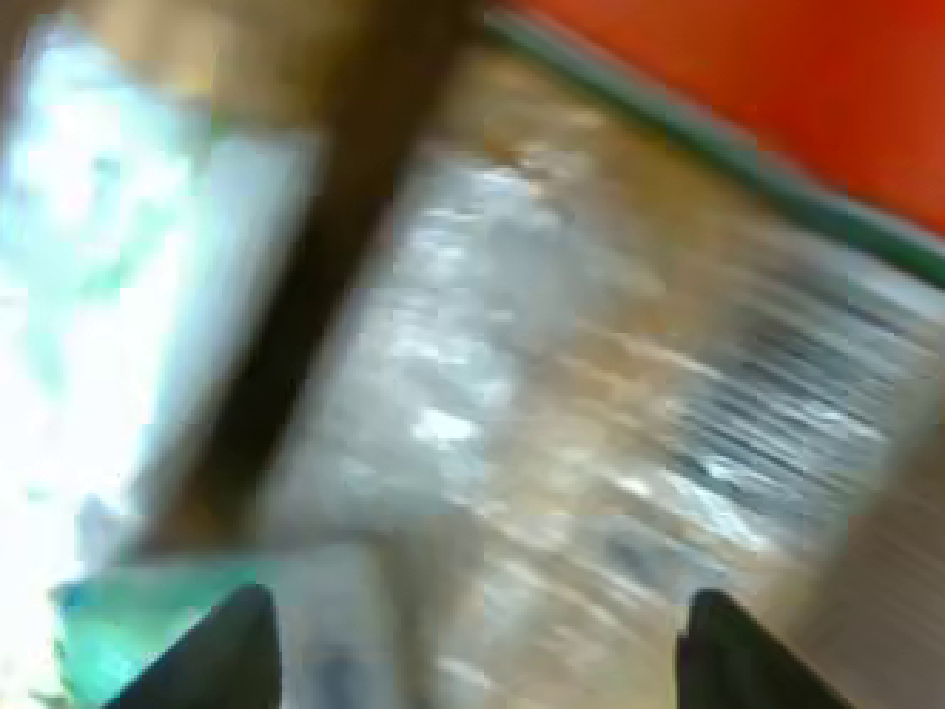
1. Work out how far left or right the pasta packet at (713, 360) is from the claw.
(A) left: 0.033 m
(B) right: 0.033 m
(B)
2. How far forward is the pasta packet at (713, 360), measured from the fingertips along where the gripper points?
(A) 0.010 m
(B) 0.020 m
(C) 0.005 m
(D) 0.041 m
(D)
